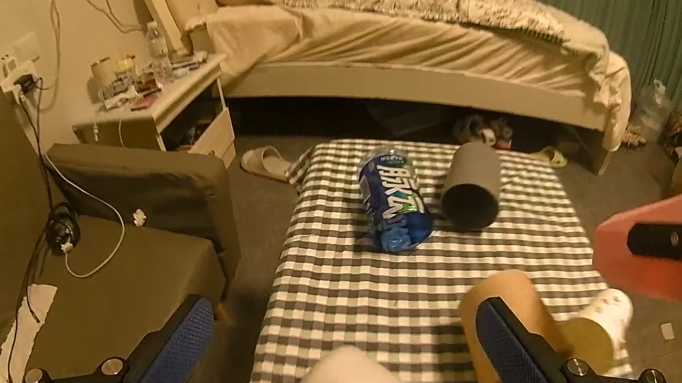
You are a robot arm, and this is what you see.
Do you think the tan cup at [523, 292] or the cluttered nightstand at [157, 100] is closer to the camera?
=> The tan cup
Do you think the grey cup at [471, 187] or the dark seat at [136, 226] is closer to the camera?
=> The grey cup
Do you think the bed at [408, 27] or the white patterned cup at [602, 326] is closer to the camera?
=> The white patterned cup
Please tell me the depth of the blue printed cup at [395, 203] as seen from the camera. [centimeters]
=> 30.7 centimeters
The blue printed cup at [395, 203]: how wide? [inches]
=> 2.3 inches
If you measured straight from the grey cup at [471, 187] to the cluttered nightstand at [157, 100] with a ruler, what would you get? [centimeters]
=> 83.0 centimeters
